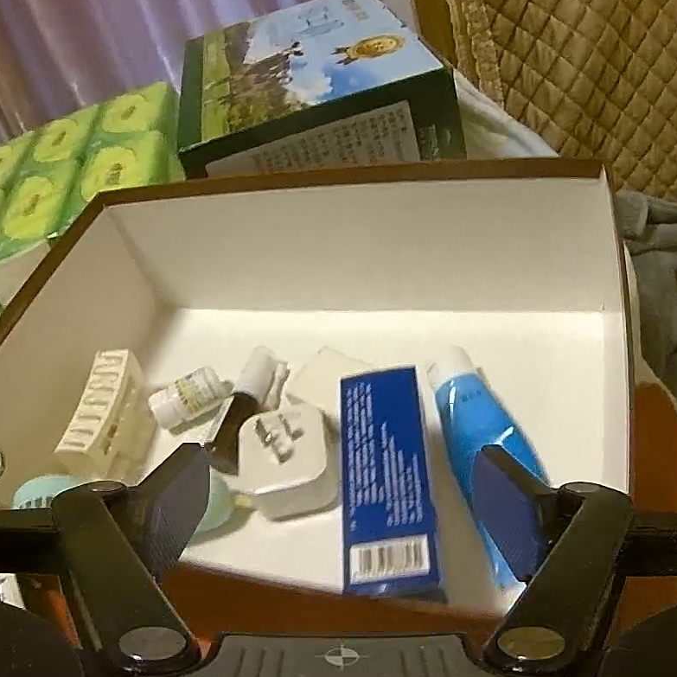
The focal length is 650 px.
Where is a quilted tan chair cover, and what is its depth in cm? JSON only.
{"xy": [623, 18], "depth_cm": 58.3}
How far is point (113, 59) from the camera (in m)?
1.41
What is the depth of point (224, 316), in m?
0.48
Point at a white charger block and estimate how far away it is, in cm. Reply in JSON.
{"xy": [287, 475], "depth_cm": 32.9}
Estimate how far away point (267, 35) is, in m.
0.57
